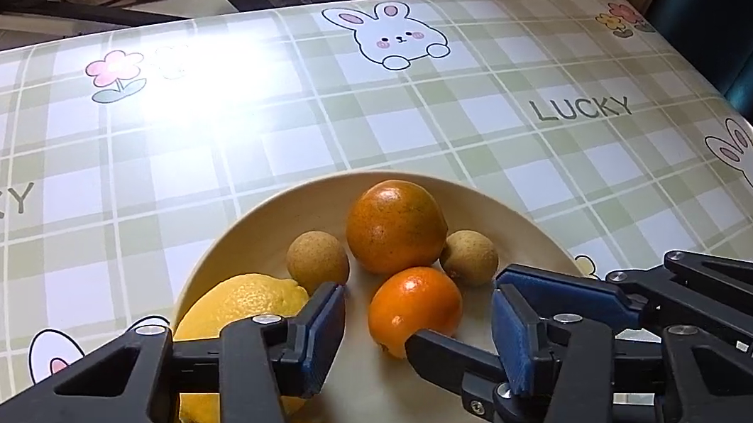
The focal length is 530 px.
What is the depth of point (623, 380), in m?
0.095
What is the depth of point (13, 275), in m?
0.203
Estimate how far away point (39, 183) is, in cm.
23.9
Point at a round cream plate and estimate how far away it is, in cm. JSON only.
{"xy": [227, 258], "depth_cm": 21.7}
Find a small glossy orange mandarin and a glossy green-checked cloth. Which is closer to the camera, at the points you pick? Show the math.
Small glossy orange mandarin: pixel (415, 311), depth ≈ 20.6 cm
Glossy green-checked cloth: pixel (71, 145), depth ≈ 25.9 cm
Compare the depths: 20.6 < 25.9
Closer to the camera: small glossy orange mandarin
